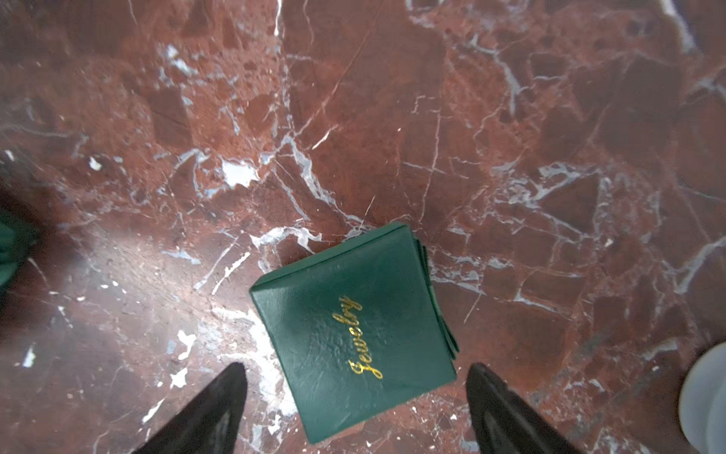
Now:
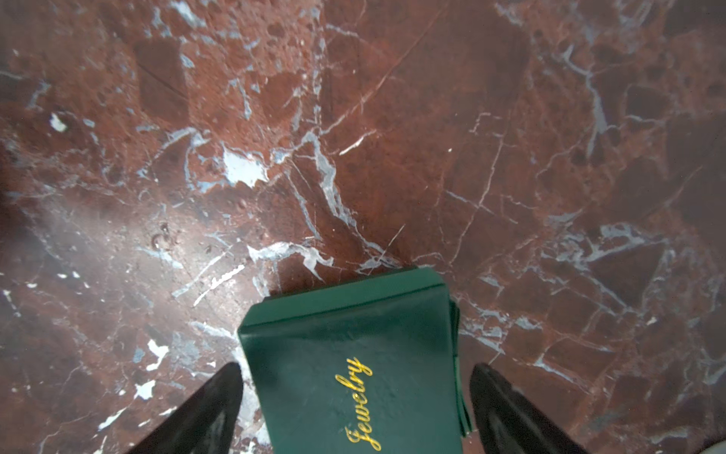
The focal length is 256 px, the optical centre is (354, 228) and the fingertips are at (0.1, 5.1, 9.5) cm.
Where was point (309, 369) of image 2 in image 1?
[310, 313]
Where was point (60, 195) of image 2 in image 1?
[99, 220]
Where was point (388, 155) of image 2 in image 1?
[351, 142]
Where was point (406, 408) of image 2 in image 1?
[396, 335]
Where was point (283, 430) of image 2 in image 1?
[299, 373]
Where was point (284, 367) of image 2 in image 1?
[291, 315]
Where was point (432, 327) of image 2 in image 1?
[402, 259]
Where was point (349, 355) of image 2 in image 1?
[340, 295]
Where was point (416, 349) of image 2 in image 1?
[394, 281]
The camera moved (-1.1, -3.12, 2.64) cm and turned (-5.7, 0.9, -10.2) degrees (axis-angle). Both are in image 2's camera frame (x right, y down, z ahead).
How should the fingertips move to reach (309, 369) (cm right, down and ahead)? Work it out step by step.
Same point in image 1: (310, 313)
Lens distortion: small
Corrected for the turn = (310, 313) rotated by (5.7, -0.9, 10.2) degrees = (295, 277)
Disparity in y = 277 - 369 = -92 px
Pixels from centre = 277 - 228 = 49 px
Depth = (focal length · move down - pixels from centre · move ahead) / disparity = (256 · (-3.12) - 49 · 2.64) / (-92) = (-798.72 - 129.36) / (-92) = -928.08 / (-92) = 10.1 cm
Right of the camera ≈ -1.8 cm
Down from the camera ≈ 5.2 cm
From the fingertips = (right, down, depth) - fingertips = (-1.8, 5.2, 10.1) - (0.1, 5.1, 9.5) = (-1.9, 0.1, 0.6) cm
If I closed now, would that point be between the fingertips? yes
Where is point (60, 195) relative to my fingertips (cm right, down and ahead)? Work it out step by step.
Same point in image 1: (99, 220)
Lens distortion: small
Corrected for the turn = (99, 220) rotated by (5.7, -0.9, 10.2) degrees = (94, 147)
Disparity in y = 147 - 195 = -48 px
Pixels from centre = 147 - 228 = -81 px
Depth = (focal length · move down - pixels from centre · move ahead) / disparity = (256 · (-3.12) - (-81) · 2.64) / (-48) = (-798.72 - (-213.84)) / (-48) = -584.88 / (-48) = 12.2 cm
Right of the camera = (x - centre x) · depth / focal length = (60 - 354) · 12.2 / 256 = -14.0 cm
Down from the camera = (y - centre y) · depth / focal length = (195 - 228) · 12.2 / 256 = -1.6 cm
From the fingertips = (right, down, depth) - fingertips = (-14.0, -1.6, 12.2) - (0.1, 5.1, 9.5) = (-14.1, -6.7, 2.7) cm
If I closed now, would that point be between the fingertips? no
